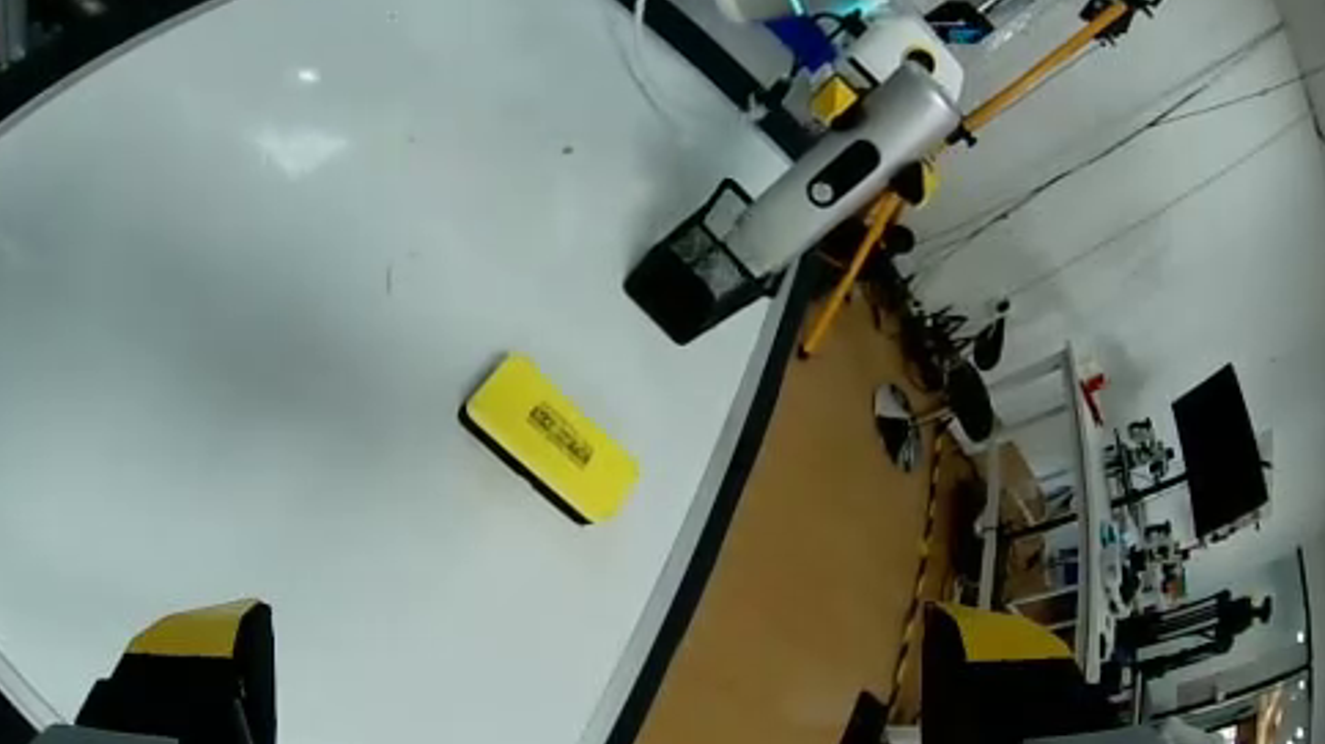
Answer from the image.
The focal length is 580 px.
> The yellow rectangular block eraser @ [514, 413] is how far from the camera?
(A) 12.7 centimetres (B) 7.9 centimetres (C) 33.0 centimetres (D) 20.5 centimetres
C
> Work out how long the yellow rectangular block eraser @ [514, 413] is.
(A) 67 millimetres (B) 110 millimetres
B
